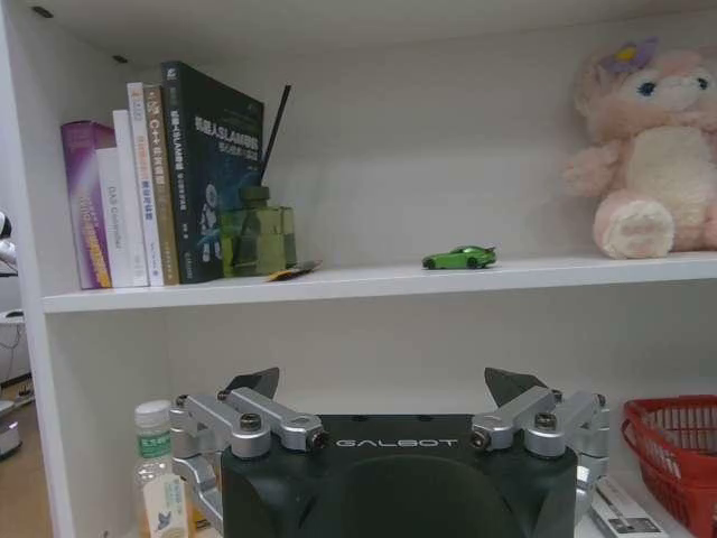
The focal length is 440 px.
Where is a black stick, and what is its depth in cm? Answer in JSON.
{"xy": [287, 89], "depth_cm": 57.6}
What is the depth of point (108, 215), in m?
0.53
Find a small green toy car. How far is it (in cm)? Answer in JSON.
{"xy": [468, 257], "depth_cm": 47.3}
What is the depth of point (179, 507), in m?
0.52
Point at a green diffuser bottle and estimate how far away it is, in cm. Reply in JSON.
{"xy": [258, 232], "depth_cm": 57.2}
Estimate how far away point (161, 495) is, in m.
0.51
